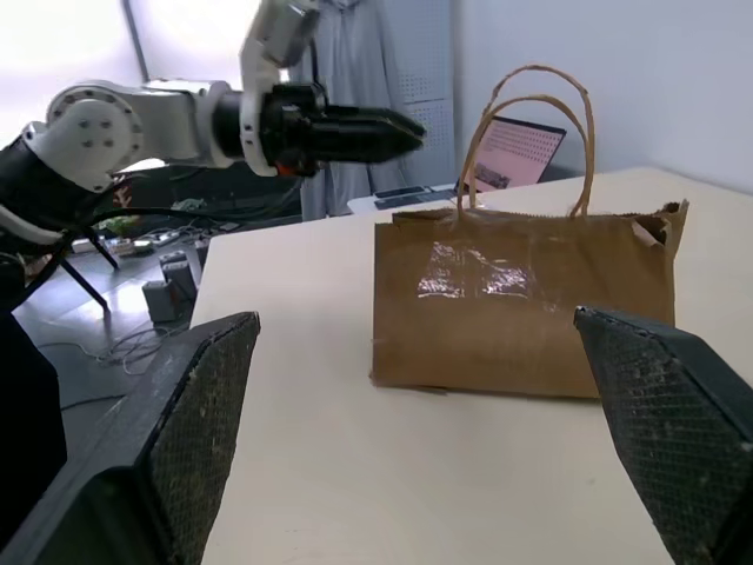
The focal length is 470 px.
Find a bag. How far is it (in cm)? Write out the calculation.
Position in the image: (479, 288)
Opposite edges: (393, 220), (679, 239)
Span in the image = sqrt((679 - 393)^2 + (239 - 220)^2) = 287 px
Actual span ≈ 18.9 cm
Depth = focal length * actual span / span in the image = 470 * 18.9 / 287 = 31.0 cm
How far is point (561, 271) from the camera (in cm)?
32.2
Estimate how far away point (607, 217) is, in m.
0.31
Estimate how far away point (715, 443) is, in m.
0.06
